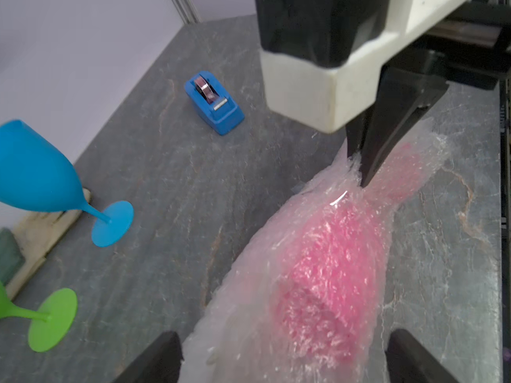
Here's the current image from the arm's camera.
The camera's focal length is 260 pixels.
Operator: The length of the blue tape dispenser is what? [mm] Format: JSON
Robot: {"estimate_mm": 108}
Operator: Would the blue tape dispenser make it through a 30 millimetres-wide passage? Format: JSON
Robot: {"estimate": false}
